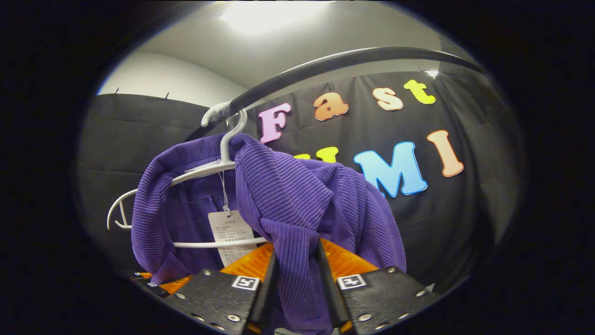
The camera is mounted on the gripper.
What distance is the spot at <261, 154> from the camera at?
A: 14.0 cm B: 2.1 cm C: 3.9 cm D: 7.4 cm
A
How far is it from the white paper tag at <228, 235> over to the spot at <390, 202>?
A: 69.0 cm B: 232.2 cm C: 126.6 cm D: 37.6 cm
A
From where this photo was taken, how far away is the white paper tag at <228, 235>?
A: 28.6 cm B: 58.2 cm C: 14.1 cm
C
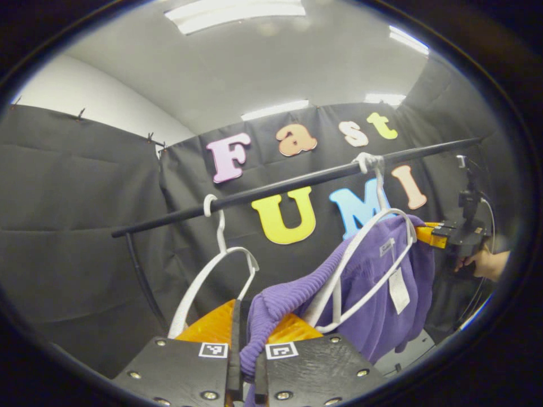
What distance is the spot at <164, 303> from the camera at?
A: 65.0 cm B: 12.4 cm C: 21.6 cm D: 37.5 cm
A
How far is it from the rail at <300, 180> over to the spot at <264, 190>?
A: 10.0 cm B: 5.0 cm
B
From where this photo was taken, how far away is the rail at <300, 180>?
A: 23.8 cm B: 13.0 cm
A
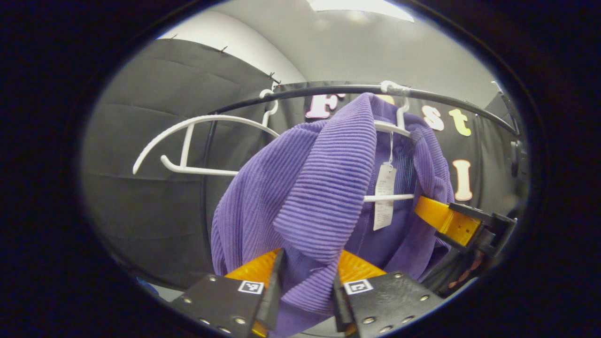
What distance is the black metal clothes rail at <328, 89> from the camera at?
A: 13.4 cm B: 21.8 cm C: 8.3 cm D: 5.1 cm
B
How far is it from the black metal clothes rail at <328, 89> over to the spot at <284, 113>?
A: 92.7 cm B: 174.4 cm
A
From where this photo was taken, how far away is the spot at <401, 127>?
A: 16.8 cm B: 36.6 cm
A
